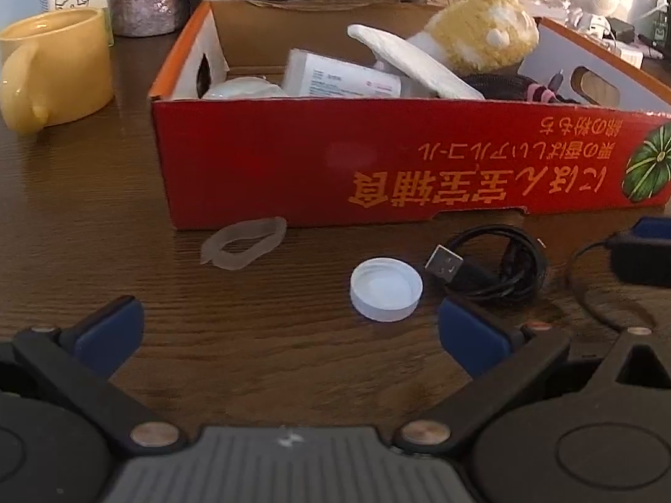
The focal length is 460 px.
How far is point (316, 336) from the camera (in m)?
0.174
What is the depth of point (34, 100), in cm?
29.3
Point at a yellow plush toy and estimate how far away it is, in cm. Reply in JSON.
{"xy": [487, 33], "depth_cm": 26.2}
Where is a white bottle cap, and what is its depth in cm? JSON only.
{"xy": [385, 289], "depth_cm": 18.2}
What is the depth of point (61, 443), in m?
0.051
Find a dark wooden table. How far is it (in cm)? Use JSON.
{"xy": [16, 242], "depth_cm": 21.7}
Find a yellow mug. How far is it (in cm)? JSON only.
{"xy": [59, 69], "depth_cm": 30.9}
